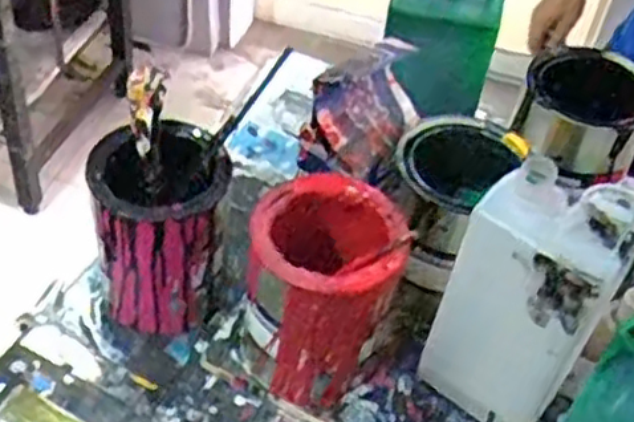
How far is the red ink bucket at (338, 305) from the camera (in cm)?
65.3
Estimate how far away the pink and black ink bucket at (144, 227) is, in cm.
67.6
